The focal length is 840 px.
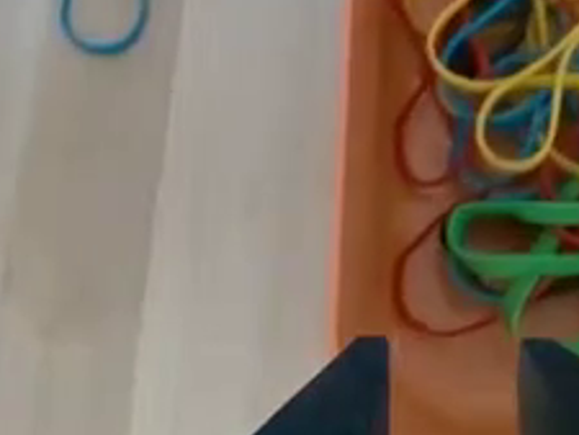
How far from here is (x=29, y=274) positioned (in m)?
0.285

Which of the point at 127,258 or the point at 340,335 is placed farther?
the point at 127,258

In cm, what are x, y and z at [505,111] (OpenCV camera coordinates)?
(6.7, -3.2, 25.2)

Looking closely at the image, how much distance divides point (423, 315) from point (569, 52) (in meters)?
0.093

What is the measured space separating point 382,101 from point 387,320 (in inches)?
2.81

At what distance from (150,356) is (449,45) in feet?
0.459

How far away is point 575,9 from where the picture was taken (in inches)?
10.15

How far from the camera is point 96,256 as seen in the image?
0.284 metres

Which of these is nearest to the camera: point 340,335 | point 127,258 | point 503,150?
point 340,335

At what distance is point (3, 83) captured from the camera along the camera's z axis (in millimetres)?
301

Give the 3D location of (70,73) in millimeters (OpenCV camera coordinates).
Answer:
(-76, -50, 299)

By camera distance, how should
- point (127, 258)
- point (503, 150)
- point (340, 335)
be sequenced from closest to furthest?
1. point (340, 335)
2. point (503, 150)
3. point (127, 258)

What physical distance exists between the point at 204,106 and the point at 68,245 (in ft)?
0.216

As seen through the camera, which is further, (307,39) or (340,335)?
(307,39)

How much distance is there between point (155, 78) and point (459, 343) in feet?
0.454

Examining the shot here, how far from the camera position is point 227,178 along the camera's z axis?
286 mm

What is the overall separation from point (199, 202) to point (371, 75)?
0.240 feet

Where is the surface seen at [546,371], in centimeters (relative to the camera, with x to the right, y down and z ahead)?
(2.9, 1.7, 9.2)

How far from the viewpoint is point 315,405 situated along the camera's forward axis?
0.083m

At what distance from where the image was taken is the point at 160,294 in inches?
10.98

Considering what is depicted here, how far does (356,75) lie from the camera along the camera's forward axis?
0.732 ft

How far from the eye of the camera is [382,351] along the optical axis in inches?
3.90
